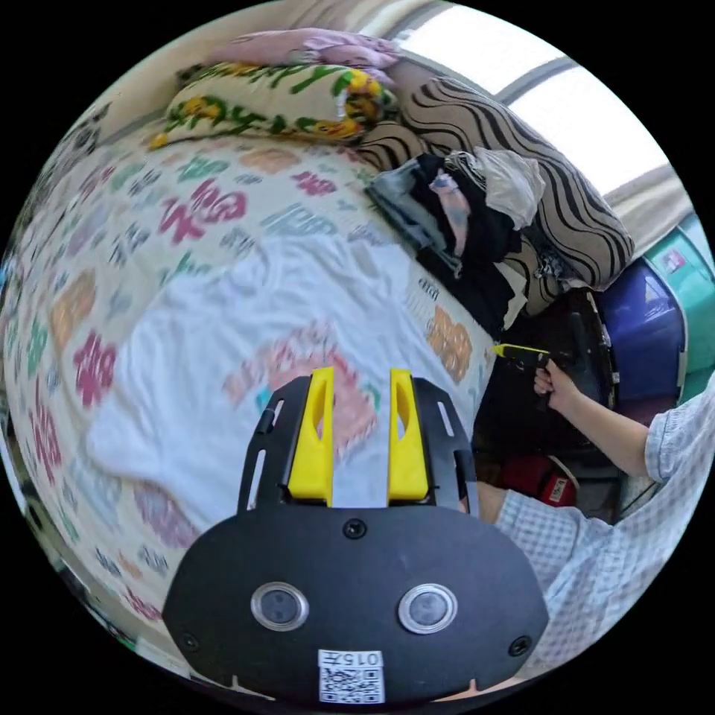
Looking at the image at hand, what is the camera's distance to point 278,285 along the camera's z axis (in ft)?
1.175

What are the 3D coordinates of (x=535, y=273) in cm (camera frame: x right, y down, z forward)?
(71.9, -37.5, 62.6)

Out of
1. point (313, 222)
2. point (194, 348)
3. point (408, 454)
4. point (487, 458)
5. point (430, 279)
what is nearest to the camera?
point (408, 454)

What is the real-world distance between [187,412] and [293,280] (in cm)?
30.2

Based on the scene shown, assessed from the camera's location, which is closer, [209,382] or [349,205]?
[209,382]

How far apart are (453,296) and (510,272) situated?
334mm

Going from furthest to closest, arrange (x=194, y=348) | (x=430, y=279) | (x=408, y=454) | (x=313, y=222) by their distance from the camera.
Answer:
(x=430, y=279)
(x=313, y=222)
(x=194, y=348)
(x=408, y=454)

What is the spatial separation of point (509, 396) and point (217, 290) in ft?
3.188

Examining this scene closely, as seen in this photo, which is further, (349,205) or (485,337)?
(485,337)

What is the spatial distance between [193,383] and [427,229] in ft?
2.241

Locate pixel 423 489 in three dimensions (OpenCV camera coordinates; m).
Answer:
(0.021, 0.041, 0.060)

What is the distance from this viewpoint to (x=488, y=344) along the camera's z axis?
2.064ft

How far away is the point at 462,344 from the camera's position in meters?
0.551

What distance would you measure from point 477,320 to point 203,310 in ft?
2.410

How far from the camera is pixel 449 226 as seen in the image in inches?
20.26

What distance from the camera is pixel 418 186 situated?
0.481 metres

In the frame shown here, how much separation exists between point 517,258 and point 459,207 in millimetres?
384

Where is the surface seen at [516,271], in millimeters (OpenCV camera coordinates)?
(625, -376, 650)

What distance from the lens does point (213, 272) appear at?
1.014 ft

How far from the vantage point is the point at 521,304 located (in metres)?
0.683

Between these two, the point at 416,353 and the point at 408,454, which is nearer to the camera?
the point at 408,454

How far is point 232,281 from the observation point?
12.70 inches

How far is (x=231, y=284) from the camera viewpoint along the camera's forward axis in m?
0.321
